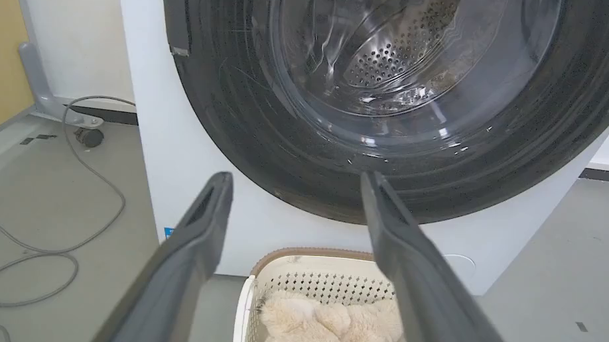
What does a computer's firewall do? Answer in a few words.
Filters network traffic
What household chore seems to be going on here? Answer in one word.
Laundry
Estimate, in the real 3D scene, the distance from the door at pixel x=413, y=63 to the washer at pixel x=153, y=150. Roughly is fine. Answer in a sentence.
I'd say 0.35 m.
From the camera, how far is the washer at pixel x=153, y=150? Roughly is fine. Tell me briefly.
About 0.42 m.
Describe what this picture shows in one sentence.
Two gray gripper fingers point toward the front of a white washing machine, with a light-colored basket holding something fluffy and cream-colored on the floor below it.
Estimate depth: the door at pixel x=413, y=63. Roughly is fine. Answer in a sentence.
That's 0.40 m.
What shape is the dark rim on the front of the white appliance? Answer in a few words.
Round, like a ring
